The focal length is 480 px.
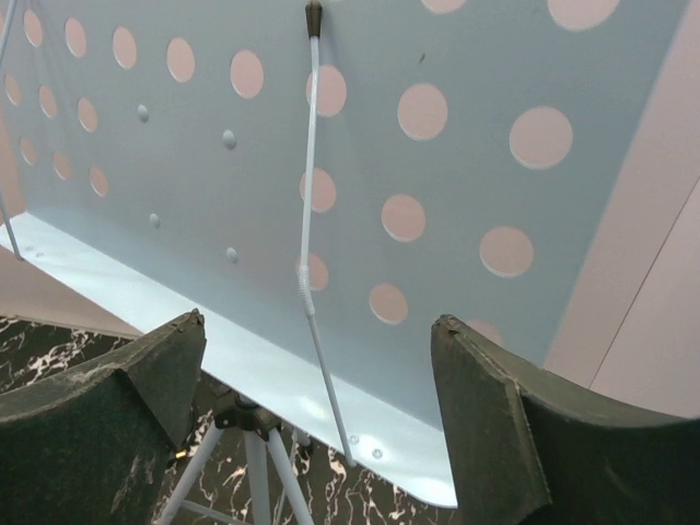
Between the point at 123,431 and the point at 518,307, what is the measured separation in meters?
0.144

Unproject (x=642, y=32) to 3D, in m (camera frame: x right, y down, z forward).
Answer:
(0.081, -0.064, 0.133)

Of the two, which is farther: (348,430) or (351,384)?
(351,384)

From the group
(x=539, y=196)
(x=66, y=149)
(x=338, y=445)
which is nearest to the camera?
(x=539, y=196)

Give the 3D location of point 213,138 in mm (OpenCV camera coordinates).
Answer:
(-68, -62, 234)

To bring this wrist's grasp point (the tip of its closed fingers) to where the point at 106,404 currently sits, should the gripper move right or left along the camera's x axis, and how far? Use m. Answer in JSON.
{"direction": "left", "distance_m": 0.033}

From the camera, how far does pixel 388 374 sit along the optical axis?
0.232 m

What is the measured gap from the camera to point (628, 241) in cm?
63.5

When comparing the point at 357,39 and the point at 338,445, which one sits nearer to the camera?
the point at 357,39

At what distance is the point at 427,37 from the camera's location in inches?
6.44

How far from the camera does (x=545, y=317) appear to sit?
179 millimetres

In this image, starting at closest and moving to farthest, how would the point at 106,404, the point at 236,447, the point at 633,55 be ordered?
the point at 106,404, the point at 633,55, the point at 236,447

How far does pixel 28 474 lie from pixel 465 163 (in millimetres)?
154

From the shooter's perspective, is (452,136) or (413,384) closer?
(452,136)

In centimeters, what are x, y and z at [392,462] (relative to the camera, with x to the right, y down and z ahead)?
(1.9, 9.0, 21.4)

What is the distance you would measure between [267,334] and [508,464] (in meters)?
0.200

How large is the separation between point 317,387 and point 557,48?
0.183 meters

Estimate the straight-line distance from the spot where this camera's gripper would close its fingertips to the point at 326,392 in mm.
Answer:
105

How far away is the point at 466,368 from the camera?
11.0 cm

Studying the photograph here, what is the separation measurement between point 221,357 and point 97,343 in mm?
710

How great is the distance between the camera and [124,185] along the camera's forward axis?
0.951 ft

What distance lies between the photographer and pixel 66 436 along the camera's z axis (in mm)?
71

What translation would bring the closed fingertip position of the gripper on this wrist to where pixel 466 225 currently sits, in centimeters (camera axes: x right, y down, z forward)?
(5.6, -3.3, 3.3)

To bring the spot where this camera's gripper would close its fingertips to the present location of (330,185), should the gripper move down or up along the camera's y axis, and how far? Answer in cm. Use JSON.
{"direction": "up", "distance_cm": 5.3}

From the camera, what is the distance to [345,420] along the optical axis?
23.0 centimetres

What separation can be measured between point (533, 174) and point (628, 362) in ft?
2.052

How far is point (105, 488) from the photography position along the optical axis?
0.276 feet
